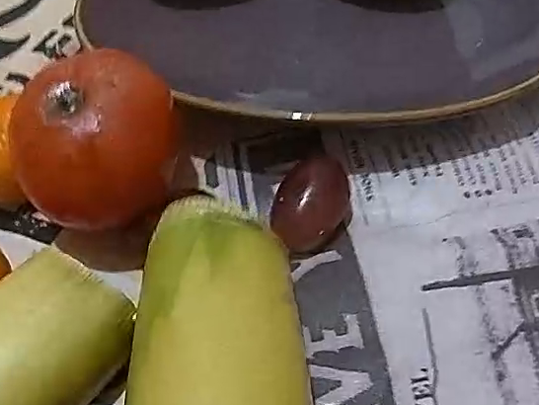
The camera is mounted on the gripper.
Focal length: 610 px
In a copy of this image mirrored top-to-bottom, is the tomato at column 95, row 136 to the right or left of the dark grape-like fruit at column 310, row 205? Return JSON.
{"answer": "left"}
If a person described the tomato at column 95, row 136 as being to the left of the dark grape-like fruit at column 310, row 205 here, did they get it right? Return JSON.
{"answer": "yes"}
